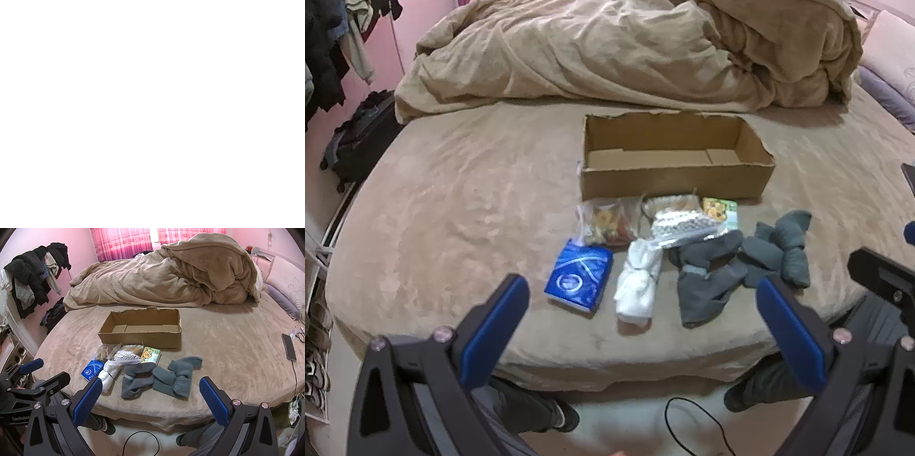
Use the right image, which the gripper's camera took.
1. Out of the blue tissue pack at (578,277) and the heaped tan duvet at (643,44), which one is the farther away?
the heaped tan duvet
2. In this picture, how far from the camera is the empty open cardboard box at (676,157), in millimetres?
429 millimetres
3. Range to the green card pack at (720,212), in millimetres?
333 millimetres
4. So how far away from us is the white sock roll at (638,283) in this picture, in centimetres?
26 centimetres
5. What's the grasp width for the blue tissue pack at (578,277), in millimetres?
61 millimetres
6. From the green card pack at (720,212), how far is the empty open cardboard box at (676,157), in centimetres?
14 centimetres
